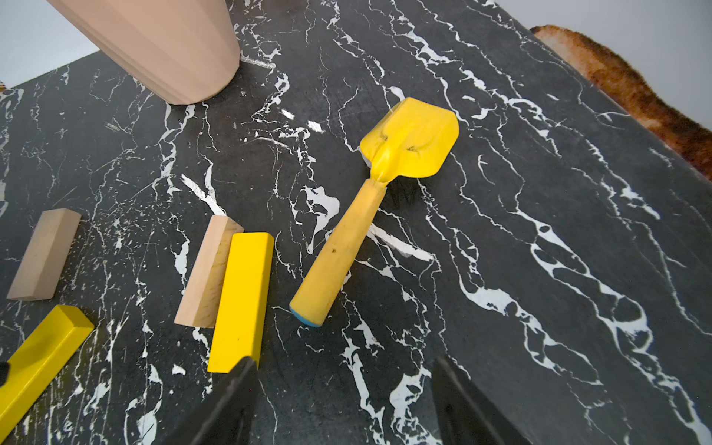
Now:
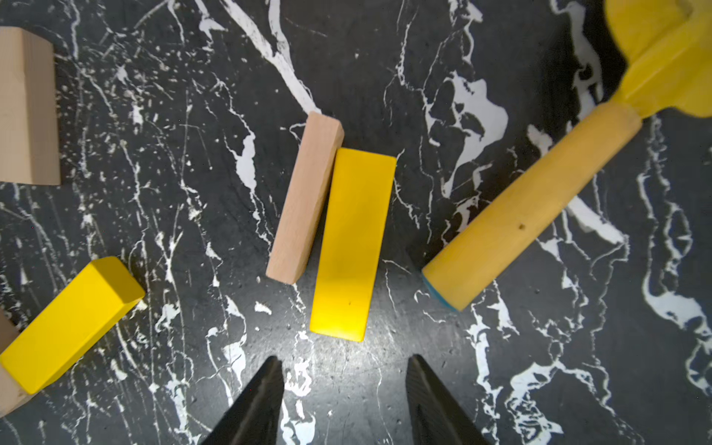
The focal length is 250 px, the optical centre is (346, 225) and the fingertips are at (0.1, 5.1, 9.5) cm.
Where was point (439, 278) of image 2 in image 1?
[295, 300]
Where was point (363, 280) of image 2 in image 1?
[247, 316]
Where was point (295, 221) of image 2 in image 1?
[197, 280]
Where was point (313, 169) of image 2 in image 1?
[211, 246]
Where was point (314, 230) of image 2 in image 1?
[216, 289]
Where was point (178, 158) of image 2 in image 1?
[138, 264]
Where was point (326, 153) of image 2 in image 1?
[220, 235]
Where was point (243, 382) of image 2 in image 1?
out of view
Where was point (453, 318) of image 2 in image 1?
[330, 345]
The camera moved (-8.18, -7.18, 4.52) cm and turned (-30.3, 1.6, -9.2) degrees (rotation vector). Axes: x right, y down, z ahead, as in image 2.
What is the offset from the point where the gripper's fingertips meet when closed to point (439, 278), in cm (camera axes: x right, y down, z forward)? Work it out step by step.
Same point in image 1: (295, 300)
Lens distortion: small
With the camera's turn undone = (295, 300) rotated by (30.3, -1.6, 9.2) degrees = (287, 155)
Disparity in x = 287 - 439 = -152 px
Pixels from centre = 287 - 346 = -59 px
Depth = (focal length · move right - pixels from centre · move ahead) / disparity = (250 · (-8.18) - (-59) · 4.52) / (-152) = (-2045 - (-266.68)) / (-152) = -1778.32 / (-152) = 11.7 cm
Right of the camera ≈ 4.3 cm
Down from the camera ≈ 2.3 cm
Offset = (right, down, depth) - fingertips = (4.3, 2.3, 11.7) - (0.1, 5.1, 9.5) = (4.2, -2.8, 2.2) cm
Would the fingertips close on that exact spot? no
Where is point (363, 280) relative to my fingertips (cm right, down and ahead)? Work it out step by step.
Same point in image 1: (247, 316)
Lens distortion: small
With the camera's turn undone = (247, 316) rotated by (30.3, -1.6, 9.2) degrees = (239, 163)
Disparity in x = 239 - 363 = -124 px
Pixels from centre = 239 - 346 = -107 px
Depth = (focal length · move right - pixels from centre · move ahead) / disparity = (250 · (-8.18) - (-107) · 4.52) / (-124) = (-2045 - (-483.64)) / (-124) = -1561.36 / (-124) = 12.6 cm
Right of the camera ≈ 0.9 cm
Down from the camera ≈ 2.6 cm
Offset = (right, down, depth) - fingertips = (0.9, 2.6, 12.6) - (0.1, 5.1, 9.5) = (0.8, -2.5, 3.1) cm
Would the fingertips close on that exact spot? no
